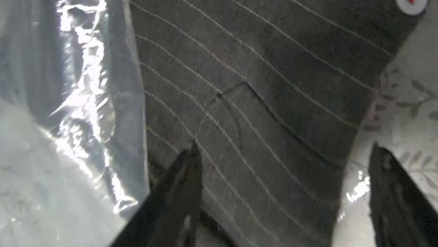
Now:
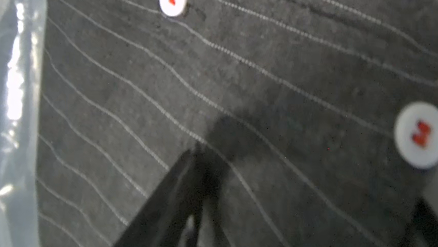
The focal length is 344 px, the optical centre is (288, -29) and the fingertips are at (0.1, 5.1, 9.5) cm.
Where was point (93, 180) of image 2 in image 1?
[161, 43]
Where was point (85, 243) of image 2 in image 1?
[152, 88]
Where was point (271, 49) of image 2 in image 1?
out of view
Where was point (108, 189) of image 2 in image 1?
[174, 48]
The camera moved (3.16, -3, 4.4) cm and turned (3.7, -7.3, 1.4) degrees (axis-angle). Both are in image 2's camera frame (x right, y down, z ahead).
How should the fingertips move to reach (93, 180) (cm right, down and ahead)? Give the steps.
In image 1: (161, 43)
Lens distortion: small
Without the rotation = (161, 43) rotated by (-3.7, 7.3, -1.4) degrees = (209, 66)
Parallax in x = 209 - 93 = 116 px
Pixels from centre = 209 - 288 = -79 px
Depth = (focal length · move right - pixels from centre · move ahead) / parallax = (344 · 3.16 - (-79) · 4.4) / 116 = (1087.04 - (-347.6)) / 116 = 1434.64 / 116 = 12.4 cm
Right of the camera ≈ -7.0 cm
Down from the camera ≈ 7.0 cm
Offset = (right, down, depth) - fingertips = (-7.0, 7.0, 12.4) - (0.1, 5.1, 9.5) = (-7.1, 1.9, 2.9) cm
Would the fingertips close on that exact spot? no
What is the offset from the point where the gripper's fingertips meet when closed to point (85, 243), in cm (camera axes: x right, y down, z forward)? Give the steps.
In image 1: (152, 88)
Lens distortion: small
Without the rotation = (152, 88) rotated by (-3.7, 7.3, -1.4) degrees = (201, 111)
Parallax in y = 111 - 243 = -132 px
Pixels from centre = 111 - (-29) = 140 px
Depth = (focal length · move down - pixels from centre · move ahead) / parallax = (344 · (-3) - 140 · 4.4) / (-132) = (-1032 - 616) / (-132) = -1648 / (-132) = 12.5 cm
Right of the camera ≈ -7.4 cm
Down from the camera ≈ 9.2 cm
Offset = (right, down, depth) - fingertips = (-7.4, 9.2, 12.5) - (0.1, 5.1, 9.5) = (-7.5, 4.1, 3.0) cm
Would the fingertips close on that exact spot? no
